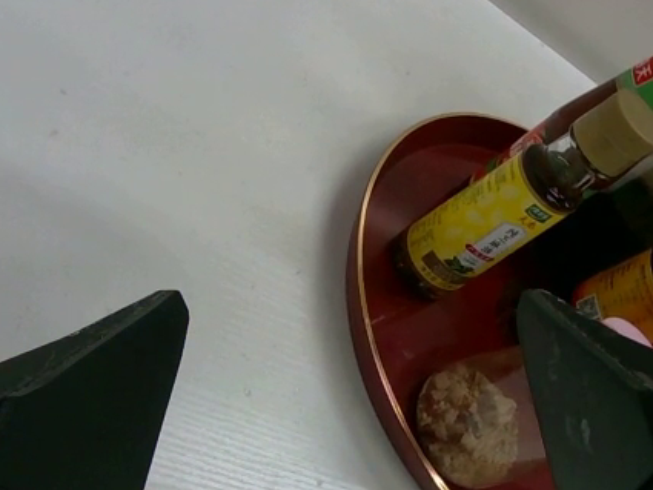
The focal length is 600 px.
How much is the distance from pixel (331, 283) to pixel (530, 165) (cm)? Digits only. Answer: 11.8
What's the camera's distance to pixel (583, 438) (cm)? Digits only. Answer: 10.2
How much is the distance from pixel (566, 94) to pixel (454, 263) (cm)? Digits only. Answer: 33.0
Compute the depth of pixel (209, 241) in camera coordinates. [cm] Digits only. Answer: 29.1
